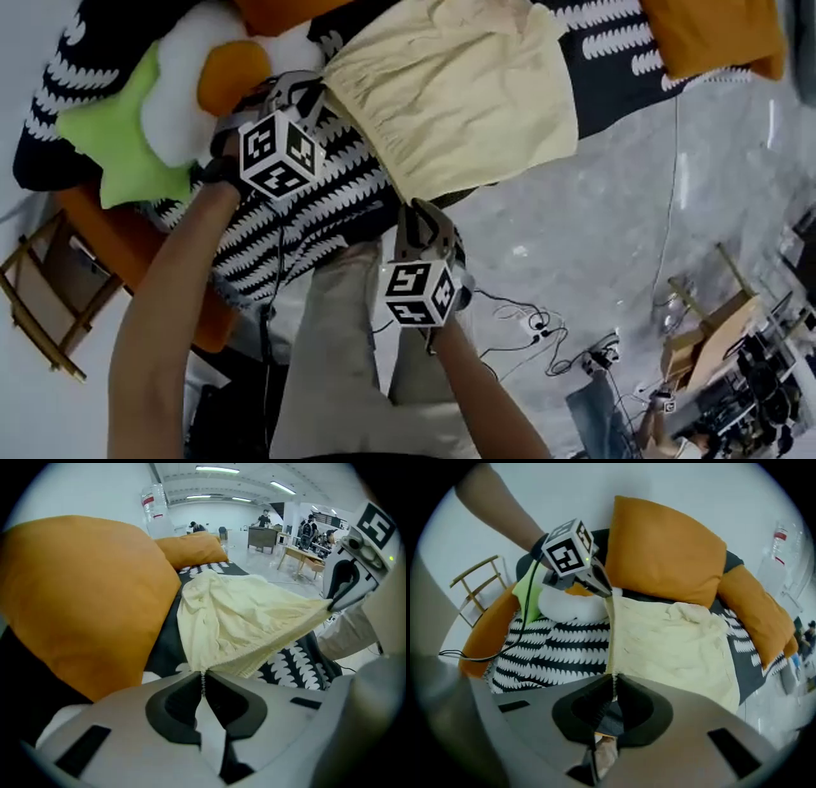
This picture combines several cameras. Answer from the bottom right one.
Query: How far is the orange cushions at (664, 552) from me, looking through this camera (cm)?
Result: 25.8 centimeters.
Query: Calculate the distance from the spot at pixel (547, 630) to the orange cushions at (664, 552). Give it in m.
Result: 0.509 meters.
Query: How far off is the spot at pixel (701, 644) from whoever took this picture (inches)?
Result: 9.0 inches.
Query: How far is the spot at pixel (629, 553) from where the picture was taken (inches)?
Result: 11.3 inches.
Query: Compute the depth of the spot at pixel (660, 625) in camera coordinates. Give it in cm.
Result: 29.0 centimeters.
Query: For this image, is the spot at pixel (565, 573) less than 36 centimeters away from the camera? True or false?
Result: True.
